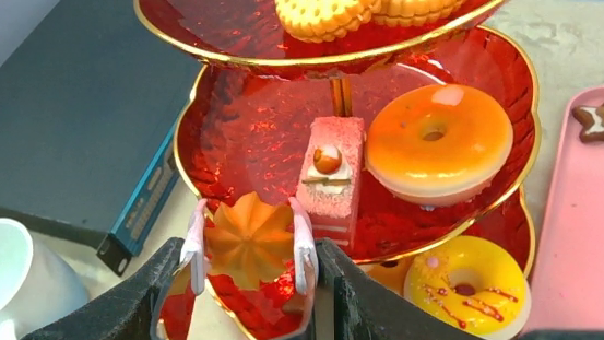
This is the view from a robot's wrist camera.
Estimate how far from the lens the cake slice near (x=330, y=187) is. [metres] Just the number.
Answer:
0.221
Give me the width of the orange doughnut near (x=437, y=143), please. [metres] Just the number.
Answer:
0.067
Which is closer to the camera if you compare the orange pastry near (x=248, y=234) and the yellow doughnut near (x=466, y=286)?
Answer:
orange pastry
